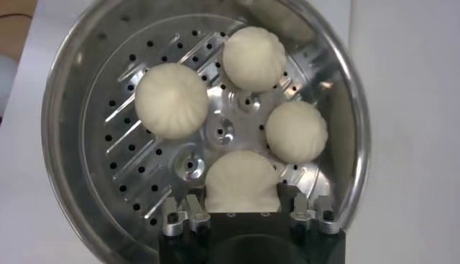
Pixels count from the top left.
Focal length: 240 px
How wide do my fingers need to spread to hold the others at [171, 100]? I need it in m. Digits only.

0.071

Compute the depth of the others at [171, 100] in camera coordinates. I need it in m. Digits only.

0.212

